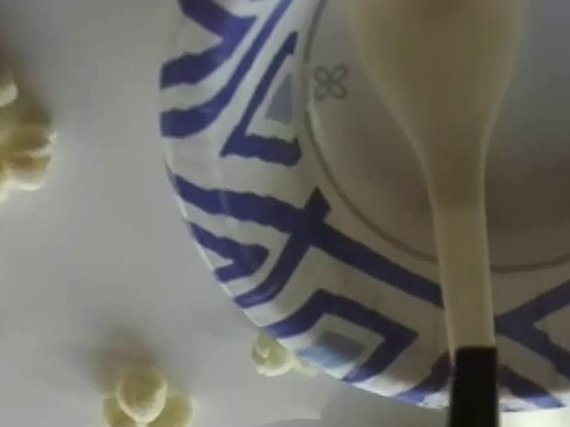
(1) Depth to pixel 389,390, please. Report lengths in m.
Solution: ~0.225 m
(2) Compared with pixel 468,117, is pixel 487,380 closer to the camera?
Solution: yes
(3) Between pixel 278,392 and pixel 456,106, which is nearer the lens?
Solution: pixel 456,106
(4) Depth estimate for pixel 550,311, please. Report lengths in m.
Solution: ~0.233 m
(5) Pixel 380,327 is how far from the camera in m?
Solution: ~0.226 m
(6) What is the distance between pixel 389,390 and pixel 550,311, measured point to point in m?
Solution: ~0.047 m
